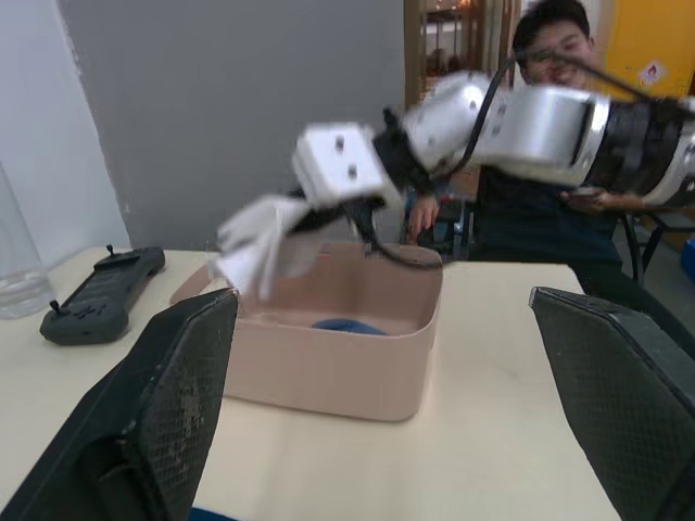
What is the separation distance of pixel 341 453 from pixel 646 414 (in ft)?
0.995

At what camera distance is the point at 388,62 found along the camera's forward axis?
63.0cm

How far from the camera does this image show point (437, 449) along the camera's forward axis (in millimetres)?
330

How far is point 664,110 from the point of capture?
0.259m

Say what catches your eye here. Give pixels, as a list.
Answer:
- person [519, 212]

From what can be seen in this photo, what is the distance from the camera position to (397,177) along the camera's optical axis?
1.010 feet

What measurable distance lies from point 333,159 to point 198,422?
226 mm

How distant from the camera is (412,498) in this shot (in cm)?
29.6

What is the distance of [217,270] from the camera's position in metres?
0.334

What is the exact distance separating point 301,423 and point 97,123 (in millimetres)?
687

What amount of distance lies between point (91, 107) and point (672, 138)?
2.746 feet

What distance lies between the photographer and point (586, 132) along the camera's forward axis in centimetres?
27.1

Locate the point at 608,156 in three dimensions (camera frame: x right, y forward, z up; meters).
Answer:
(0.169, 0.275, 0.066)

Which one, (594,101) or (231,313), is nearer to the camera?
(231,313)

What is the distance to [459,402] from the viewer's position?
0.371 m

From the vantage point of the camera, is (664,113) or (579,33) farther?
(579,33)

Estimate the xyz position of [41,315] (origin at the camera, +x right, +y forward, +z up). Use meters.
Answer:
(-0.400, 0.567, -0.074)

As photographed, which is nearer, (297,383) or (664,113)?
(664,113)
